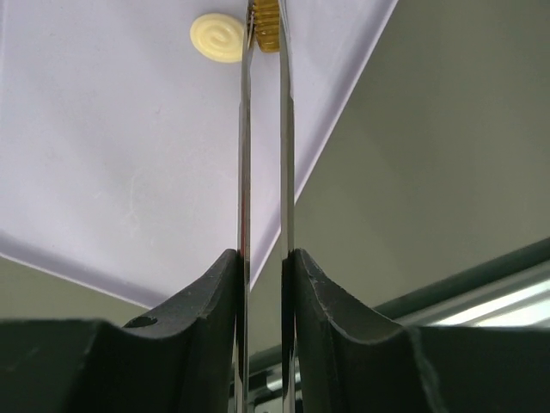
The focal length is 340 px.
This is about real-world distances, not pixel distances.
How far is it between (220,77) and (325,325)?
0.608 feet

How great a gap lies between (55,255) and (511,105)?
356 millimetres

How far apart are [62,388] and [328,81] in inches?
8.44

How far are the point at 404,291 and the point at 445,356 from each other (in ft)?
0.893

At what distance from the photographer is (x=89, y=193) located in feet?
0.823

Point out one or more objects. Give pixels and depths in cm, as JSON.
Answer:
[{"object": "swirl-topped chocolate", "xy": [217, 38], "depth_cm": 20.2}]

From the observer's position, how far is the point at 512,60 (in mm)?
206

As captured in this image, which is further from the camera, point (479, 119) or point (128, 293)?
point (128, 293)

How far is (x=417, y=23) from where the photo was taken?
199mm

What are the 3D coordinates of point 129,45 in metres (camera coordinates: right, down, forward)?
(-0.091, -0.103, 0.208)

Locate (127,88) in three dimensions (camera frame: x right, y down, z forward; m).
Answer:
(-0.097, -0.079, 0.219)

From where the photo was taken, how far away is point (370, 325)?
70mm

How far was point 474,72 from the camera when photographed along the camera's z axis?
0.209 meters

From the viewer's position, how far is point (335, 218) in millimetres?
255

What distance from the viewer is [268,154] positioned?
234 mm

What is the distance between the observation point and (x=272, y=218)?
0.834 ft

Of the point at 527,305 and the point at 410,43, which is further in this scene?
the point at 527,305

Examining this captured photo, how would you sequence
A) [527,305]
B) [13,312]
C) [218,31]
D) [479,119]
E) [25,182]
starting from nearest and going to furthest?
[218,31]
[479,119]
[25,182]
[527,305]
[13,312]
